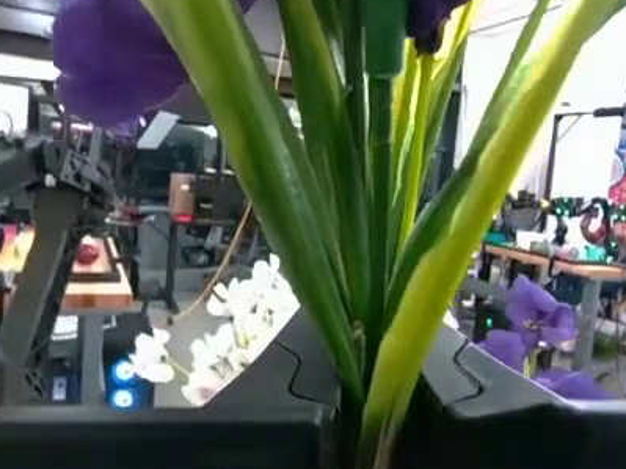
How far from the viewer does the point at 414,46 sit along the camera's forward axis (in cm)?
7.6

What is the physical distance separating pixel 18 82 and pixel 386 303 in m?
4.991

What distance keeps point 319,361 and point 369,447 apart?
1.6 cm

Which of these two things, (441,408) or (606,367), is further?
(606,367)

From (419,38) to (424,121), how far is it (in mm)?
12

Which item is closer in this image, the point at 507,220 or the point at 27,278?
the point at 27,278

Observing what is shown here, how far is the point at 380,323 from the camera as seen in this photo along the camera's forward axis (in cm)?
8.3

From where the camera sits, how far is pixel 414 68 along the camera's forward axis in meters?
0.078

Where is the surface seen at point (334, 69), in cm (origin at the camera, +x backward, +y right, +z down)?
(-7.5, 0.3, -2.4)

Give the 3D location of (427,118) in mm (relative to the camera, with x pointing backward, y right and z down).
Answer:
(-81, 18, -19)

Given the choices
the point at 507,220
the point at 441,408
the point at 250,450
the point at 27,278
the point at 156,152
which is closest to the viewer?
the point at 250,450

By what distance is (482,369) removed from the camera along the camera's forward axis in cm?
6.7

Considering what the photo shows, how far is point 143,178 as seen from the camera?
168.88 inches

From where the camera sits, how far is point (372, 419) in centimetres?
7.4

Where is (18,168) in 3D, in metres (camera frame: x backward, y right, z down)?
(-0.484, -0.282, -0.063)

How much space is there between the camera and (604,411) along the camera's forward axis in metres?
0.036

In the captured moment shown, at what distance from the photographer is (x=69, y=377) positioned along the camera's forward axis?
2.036 meters

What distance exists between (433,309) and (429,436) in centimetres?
1.6

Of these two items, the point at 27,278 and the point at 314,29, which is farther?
the point at 27,278

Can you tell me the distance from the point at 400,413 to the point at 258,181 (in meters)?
0.038

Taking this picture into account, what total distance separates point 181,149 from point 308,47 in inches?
181.31

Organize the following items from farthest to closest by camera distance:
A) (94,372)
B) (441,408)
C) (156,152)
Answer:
(156,152) → (94,372) → (441,408)

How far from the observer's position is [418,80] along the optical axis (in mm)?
78
